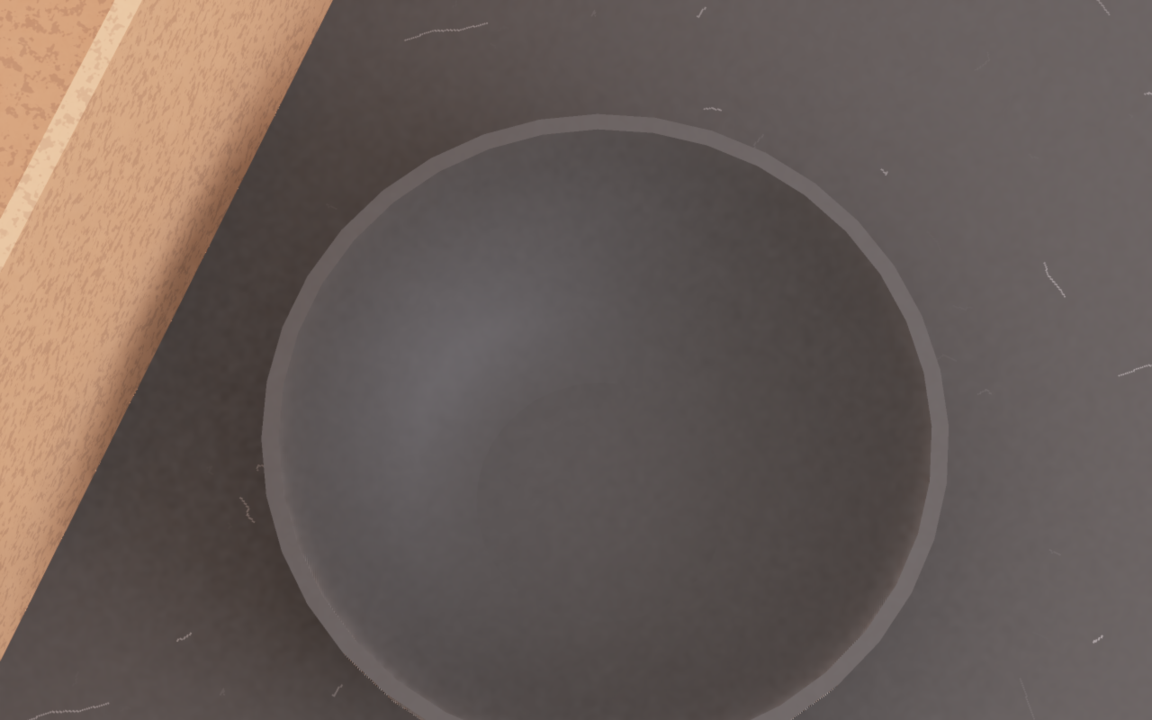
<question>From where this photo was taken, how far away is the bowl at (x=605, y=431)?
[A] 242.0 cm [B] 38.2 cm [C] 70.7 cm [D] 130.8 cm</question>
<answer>[C]</answer>
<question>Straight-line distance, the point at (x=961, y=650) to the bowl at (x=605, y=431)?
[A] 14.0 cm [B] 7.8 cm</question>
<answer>[B]</answer>
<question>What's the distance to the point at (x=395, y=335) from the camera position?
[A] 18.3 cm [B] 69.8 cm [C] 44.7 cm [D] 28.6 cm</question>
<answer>[B]</answer>
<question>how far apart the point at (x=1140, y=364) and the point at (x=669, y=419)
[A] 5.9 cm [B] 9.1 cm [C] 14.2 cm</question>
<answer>[B]</answer>
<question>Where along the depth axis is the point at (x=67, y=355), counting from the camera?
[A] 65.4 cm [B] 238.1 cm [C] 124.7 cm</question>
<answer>[A]</answer>
